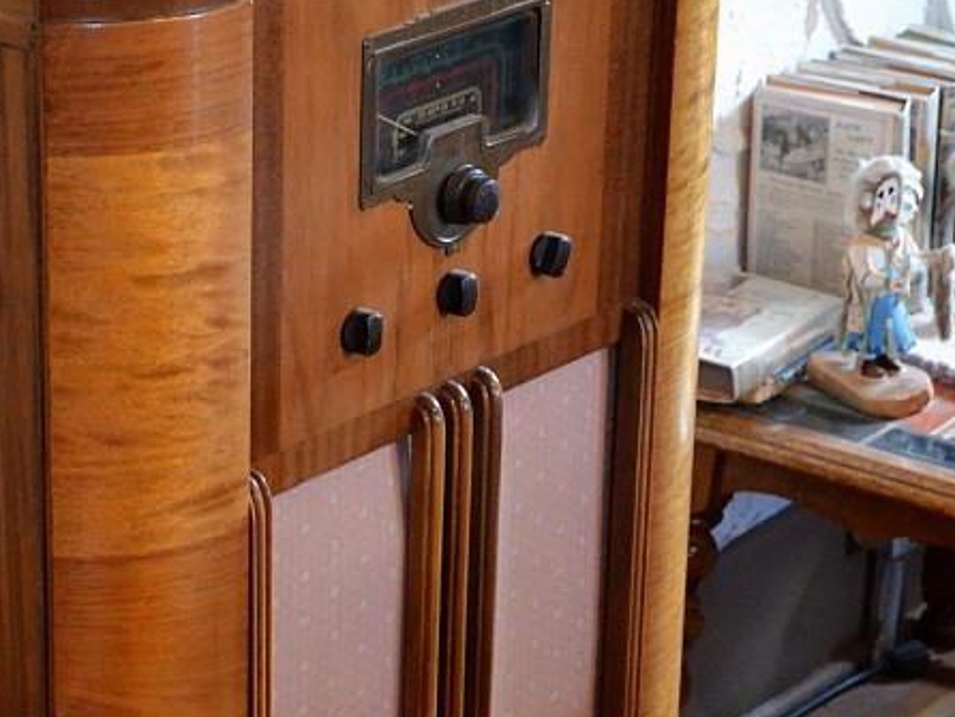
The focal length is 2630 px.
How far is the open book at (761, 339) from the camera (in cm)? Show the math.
Edge pixels: (699, 331), (838, 331)
Physical size ≈ 15.8 cm
Apparent size = 838 − 699 = 139 px
Depth = focal length × physical size / apparent size = 2630 × 15.8 / 139 = 298.9 cm
